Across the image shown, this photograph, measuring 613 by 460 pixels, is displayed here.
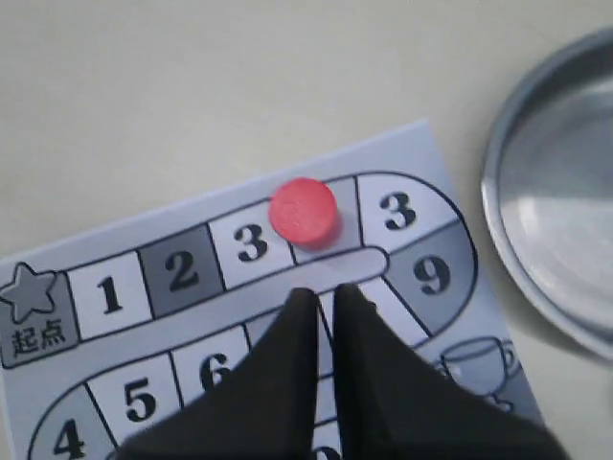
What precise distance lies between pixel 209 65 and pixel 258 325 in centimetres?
17.2

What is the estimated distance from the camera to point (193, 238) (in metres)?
0.292

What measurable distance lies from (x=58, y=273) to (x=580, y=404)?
30.8 centimetres

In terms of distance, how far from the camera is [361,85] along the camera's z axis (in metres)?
0.300

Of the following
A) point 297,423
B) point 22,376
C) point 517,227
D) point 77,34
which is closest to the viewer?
point 297,423

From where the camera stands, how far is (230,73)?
12.30 inches

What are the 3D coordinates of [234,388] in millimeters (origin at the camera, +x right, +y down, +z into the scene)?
(-11, 27, 71)

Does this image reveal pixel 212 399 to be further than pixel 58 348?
No

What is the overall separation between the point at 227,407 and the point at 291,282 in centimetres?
21.5

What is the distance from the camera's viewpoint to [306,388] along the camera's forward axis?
0.076m

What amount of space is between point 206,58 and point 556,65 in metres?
0.210

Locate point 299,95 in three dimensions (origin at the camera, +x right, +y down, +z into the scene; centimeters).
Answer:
(-0.4, -7.4, 30.3)

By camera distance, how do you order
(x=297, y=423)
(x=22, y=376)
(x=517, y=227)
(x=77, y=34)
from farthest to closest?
(x=77, y=34), (x=22, y=376), (x=517, y=227), (x=297, y=423)

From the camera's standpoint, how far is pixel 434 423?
2.29 inches

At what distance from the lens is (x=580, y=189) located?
26.9 centimetres

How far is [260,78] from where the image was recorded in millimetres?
309

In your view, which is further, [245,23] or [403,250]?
[245,23]

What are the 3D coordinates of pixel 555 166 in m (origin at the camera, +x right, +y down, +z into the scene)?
(0.143, -0.026, 0.273)

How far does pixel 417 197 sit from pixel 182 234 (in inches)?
5.71

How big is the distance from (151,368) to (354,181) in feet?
0.538

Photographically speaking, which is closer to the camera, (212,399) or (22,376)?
(212,399)

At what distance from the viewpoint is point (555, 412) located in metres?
0.249

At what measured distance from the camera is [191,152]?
0.997 ft
